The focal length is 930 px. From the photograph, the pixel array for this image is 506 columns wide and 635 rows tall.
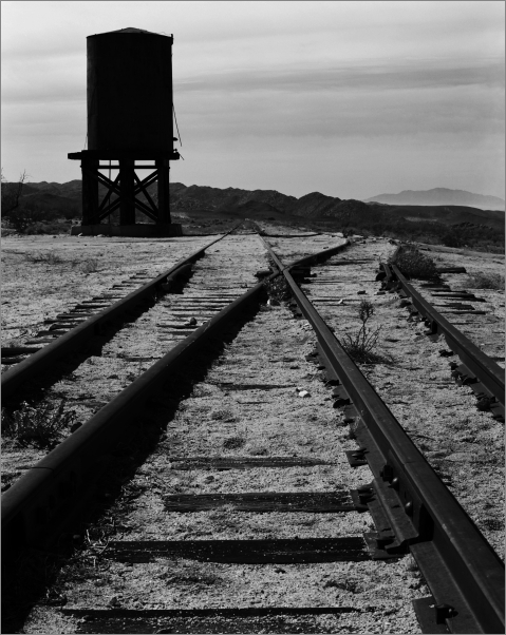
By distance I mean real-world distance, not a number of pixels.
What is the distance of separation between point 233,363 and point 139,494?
10.1 ft

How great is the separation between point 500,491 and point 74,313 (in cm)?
646

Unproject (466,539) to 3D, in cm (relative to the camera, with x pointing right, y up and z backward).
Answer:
(71, -74, -312)

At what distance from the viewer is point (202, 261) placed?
17.6m

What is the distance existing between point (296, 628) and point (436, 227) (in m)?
62.9

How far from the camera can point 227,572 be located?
3.34m

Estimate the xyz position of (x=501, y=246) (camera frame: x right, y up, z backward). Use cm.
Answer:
(981, 282, -3681)

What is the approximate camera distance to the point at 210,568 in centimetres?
338

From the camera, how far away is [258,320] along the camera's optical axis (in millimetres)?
9555

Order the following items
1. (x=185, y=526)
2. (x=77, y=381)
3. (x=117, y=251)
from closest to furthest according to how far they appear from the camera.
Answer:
(x=185, y=526) < (x=77, y=381) < (x=117, y=251)

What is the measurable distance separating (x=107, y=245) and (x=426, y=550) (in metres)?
22.2

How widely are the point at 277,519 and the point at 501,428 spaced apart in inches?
74.9

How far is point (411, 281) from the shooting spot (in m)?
13.8

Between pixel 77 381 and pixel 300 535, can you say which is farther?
pixel 77 381

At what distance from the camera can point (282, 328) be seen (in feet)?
29.2

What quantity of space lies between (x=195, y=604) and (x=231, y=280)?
10.8m

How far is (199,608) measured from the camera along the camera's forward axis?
10.0 feet

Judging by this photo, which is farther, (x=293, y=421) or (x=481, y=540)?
(x=293, y=421)

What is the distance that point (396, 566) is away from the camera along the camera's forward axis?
3.35 m

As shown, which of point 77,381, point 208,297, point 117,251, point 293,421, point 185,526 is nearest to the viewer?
point 185,526

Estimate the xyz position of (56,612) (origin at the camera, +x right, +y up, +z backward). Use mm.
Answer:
(-638, -959, -3023)

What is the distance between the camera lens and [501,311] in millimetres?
10555

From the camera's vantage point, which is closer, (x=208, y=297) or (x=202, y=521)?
(x=202, y=521)
